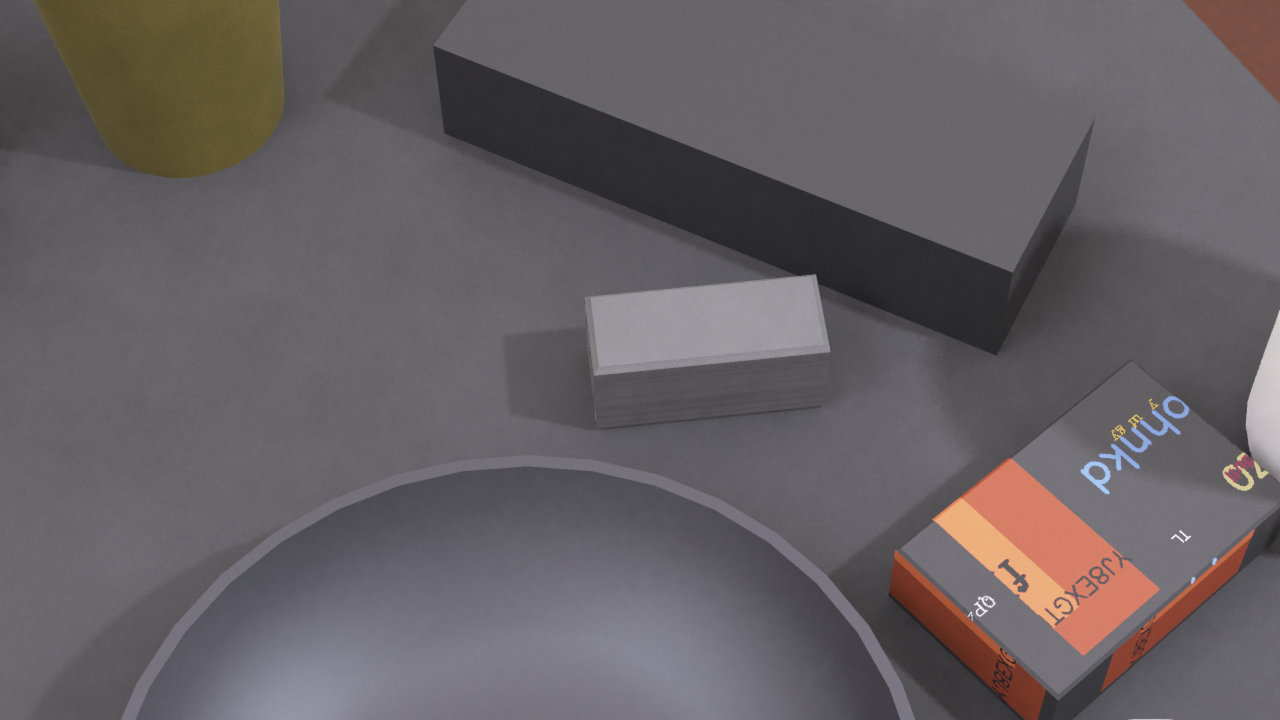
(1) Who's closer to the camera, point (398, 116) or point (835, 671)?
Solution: point (835, 671)
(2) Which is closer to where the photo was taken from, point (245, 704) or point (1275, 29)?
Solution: point (245, 704)
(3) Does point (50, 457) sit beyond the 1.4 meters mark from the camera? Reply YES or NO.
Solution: NO
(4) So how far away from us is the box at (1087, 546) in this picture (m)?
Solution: about 0.535 meters
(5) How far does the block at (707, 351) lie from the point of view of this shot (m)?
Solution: about 0.563 meters
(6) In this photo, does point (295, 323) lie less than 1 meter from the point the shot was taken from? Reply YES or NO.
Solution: YES
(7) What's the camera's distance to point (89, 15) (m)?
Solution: about 0.568 meters
